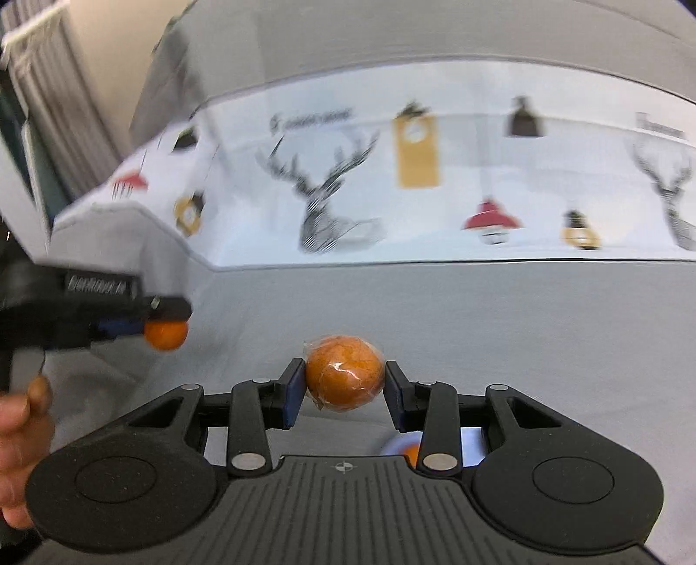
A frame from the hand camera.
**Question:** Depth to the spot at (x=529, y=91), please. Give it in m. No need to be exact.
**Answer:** 0.35 meters.

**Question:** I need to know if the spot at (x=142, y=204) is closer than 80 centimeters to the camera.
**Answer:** Yes.

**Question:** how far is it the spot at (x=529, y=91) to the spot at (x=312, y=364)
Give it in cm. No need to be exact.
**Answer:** 48 centimeters.

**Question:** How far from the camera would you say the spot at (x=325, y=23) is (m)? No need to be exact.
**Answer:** 0.37 meters.

